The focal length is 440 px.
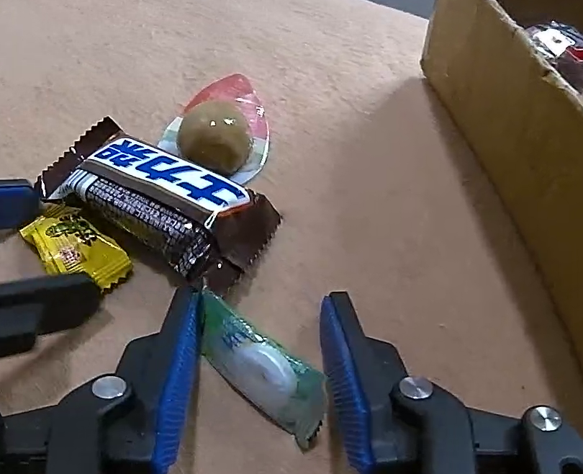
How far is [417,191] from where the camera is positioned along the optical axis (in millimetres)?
150

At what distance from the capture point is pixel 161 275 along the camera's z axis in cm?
13.4

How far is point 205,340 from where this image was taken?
119 millimetres

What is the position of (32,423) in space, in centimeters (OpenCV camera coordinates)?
(-4.6, 3.6, 6.6)

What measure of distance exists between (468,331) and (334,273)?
0.149 ft

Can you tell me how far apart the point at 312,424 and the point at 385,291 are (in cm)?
4.6

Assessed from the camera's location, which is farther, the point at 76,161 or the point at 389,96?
the point at 389,96

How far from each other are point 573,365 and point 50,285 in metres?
0.16

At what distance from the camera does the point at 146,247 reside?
0.14 m

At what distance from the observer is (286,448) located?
0.358 feet

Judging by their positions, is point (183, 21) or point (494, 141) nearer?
point (494, 141)

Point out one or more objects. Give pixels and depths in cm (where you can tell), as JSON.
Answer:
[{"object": "yellow candy packet", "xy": [73, 244], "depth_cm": 12.7}, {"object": "green mint packet", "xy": [260, 367], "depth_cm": 11.0}, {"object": "clear wrapper", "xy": [214, 133]}, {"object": "open cardboard box", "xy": [576, 197], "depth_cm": 9.8}]

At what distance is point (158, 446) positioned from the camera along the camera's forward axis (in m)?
0.07

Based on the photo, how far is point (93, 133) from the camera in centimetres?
14.1

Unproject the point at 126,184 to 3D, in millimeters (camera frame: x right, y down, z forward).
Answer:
(-50, -16, 127)

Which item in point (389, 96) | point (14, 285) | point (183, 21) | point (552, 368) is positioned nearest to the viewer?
point (14, 285)

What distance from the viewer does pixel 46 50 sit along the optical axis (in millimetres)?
195

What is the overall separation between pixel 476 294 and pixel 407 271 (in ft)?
0.08
